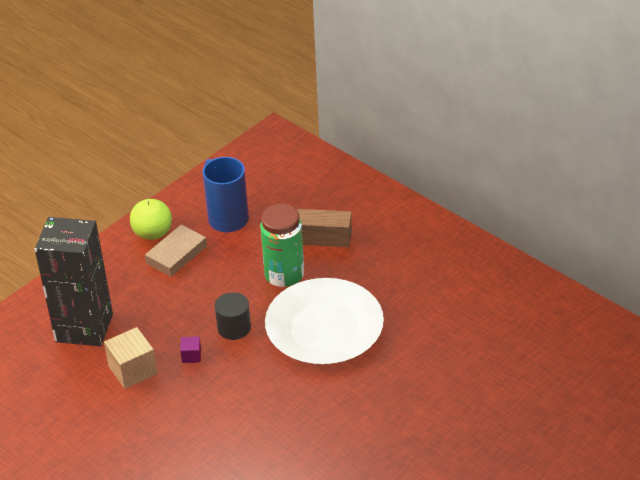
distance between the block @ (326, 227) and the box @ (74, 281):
0.4m
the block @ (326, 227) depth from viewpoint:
2.5m
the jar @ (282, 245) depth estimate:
2.4m
